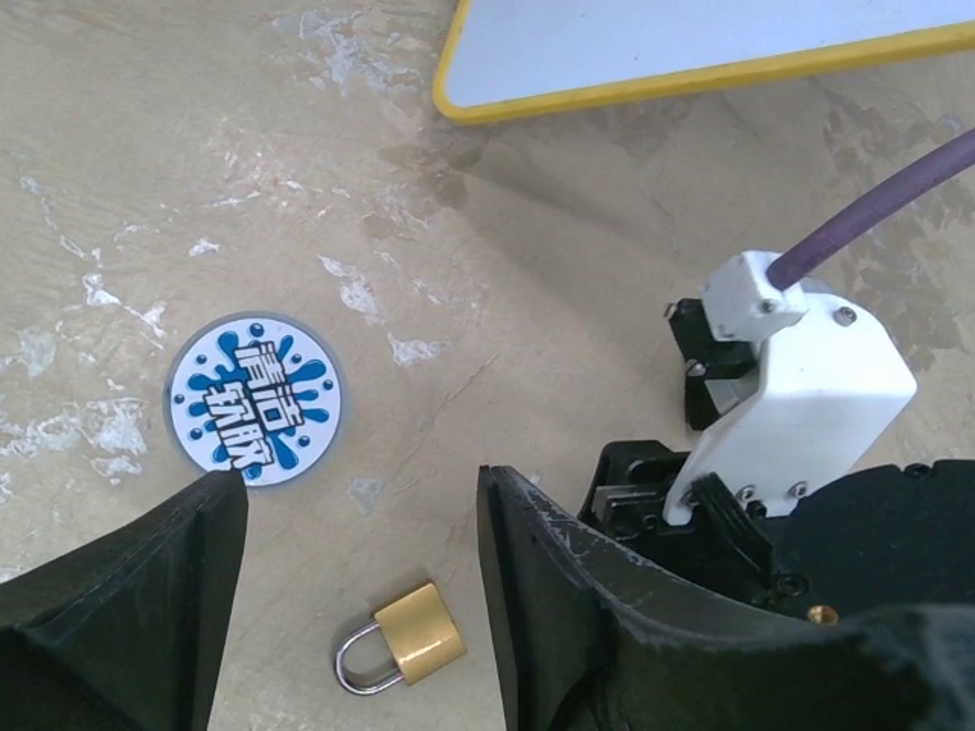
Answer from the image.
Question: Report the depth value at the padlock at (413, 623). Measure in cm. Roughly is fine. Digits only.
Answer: 29

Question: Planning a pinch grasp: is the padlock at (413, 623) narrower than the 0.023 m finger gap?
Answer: No.

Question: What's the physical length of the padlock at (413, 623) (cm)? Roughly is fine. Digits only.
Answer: 6

